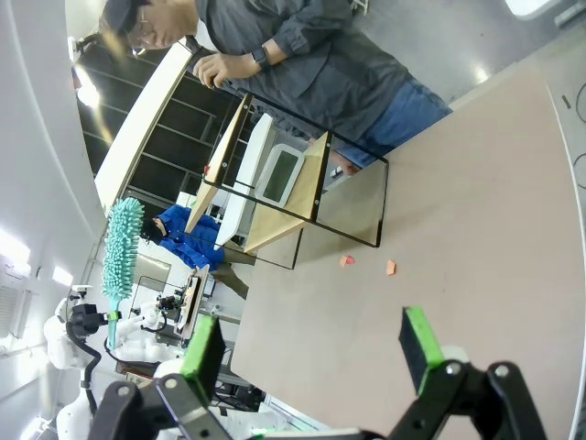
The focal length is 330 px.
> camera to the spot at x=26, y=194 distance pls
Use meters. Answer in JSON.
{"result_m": 2.090}
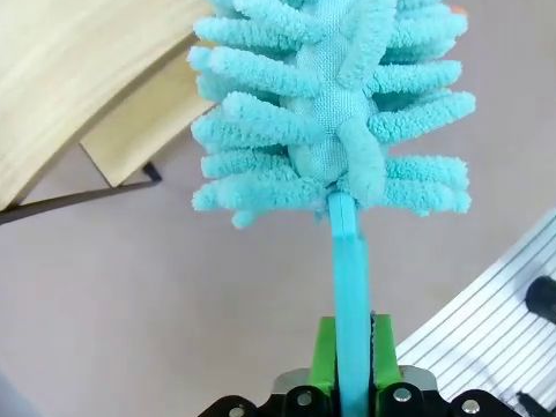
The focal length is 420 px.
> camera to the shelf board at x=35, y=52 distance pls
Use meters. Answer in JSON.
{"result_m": 0.159}
